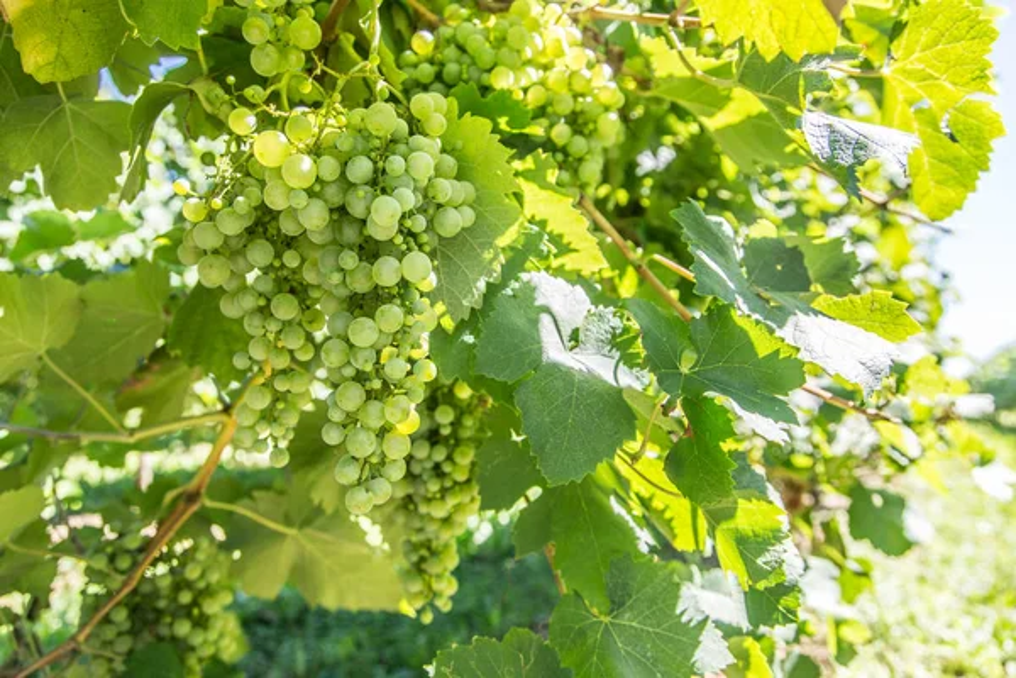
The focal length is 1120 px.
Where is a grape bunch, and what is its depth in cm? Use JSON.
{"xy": [334, 273], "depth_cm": 49.9}
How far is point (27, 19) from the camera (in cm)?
54.5
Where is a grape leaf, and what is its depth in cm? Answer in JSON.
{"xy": [781, 305], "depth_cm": 61.0}
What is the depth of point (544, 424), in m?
0.538
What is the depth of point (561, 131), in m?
0.637
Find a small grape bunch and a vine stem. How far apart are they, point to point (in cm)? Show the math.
Small grape bunch: pixel (439, 495), depth ≈ 67.7 cm
Vine stem: pixel (688, 317), depth ≈ 63.2 cm
Gap in the image plane ≈ 17.9 cm
Depth gap = 67.7 − 63.2 = 4.5 cm
Distance = √(gap in the image plane² + depth gap²) = √(17.9² + 4.5²) = 18.5 cm
